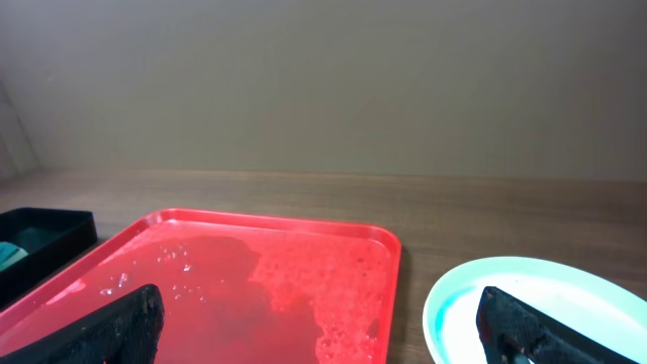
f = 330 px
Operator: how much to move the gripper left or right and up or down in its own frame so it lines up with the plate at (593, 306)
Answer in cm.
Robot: 25.2cm right, then 16.0cm down
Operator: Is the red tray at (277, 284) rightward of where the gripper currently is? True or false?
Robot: false
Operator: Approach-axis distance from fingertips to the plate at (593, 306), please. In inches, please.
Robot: 6.1in
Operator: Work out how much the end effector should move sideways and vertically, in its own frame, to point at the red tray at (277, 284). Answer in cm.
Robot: 5.1cm left, then 19.2cm down
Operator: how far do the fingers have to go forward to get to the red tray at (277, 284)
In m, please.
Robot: 0.219m
